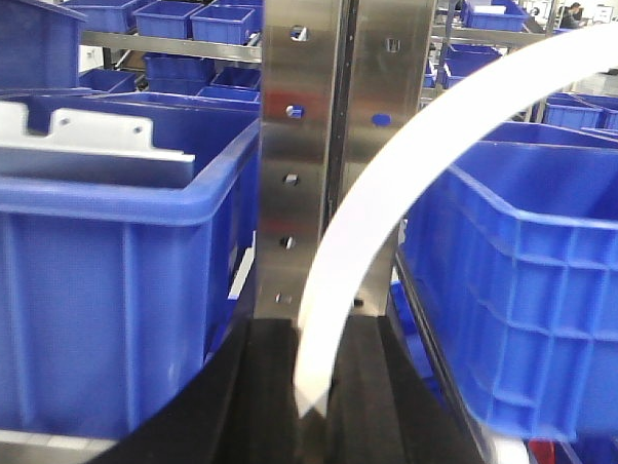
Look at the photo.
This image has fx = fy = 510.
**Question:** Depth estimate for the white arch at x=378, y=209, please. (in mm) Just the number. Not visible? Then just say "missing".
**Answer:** 95

